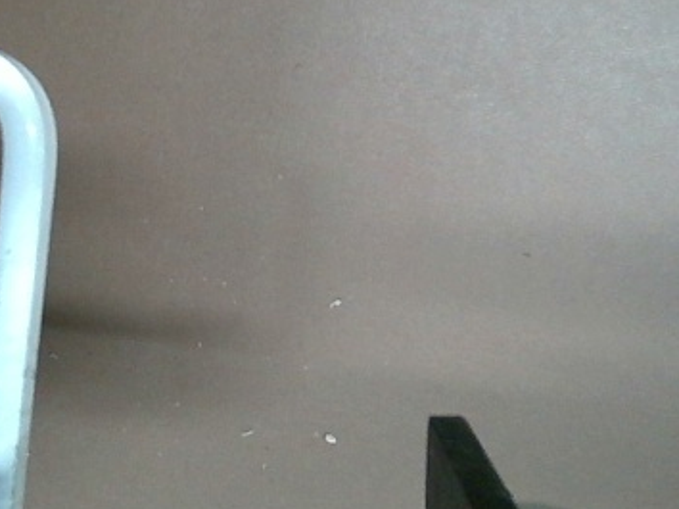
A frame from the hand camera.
the handle seen at column 14, row 340 in-plane TCP correction - Left by 3.1 cm, up by 3.7 cm.
the handle seen at column 14, row 340 observed depth - 12.7 cm.
